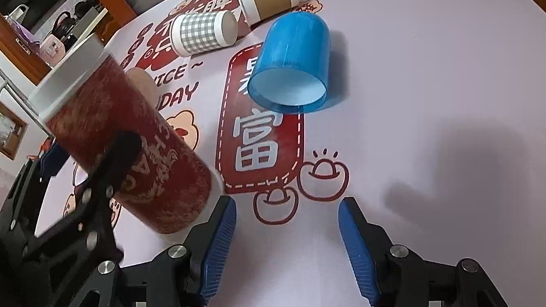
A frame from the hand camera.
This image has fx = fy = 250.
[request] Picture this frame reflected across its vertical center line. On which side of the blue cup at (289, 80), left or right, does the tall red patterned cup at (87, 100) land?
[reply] right
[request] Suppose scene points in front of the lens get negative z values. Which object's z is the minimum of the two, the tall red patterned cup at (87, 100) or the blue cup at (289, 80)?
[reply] the blue cup
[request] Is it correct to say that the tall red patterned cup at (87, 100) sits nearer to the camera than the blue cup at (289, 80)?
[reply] yes
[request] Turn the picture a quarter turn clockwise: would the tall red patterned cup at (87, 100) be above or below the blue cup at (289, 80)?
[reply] above
